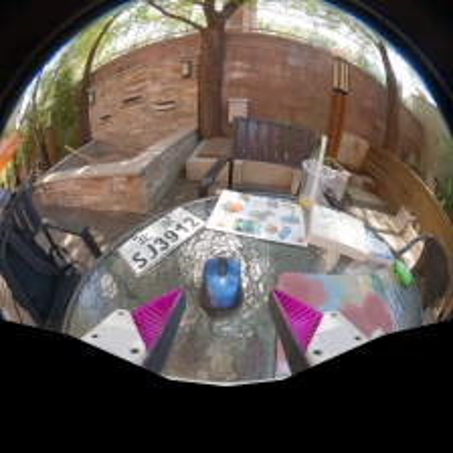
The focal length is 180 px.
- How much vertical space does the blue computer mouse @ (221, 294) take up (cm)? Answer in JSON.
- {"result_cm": 3.1}
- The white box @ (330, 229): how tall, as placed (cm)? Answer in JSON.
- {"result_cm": 3.1}
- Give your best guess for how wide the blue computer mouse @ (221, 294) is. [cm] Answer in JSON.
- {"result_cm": 5.3}
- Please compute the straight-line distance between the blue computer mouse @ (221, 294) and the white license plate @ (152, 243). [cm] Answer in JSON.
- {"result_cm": 17.3}
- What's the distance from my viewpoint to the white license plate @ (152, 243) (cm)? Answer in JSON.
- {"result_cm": 31.5}
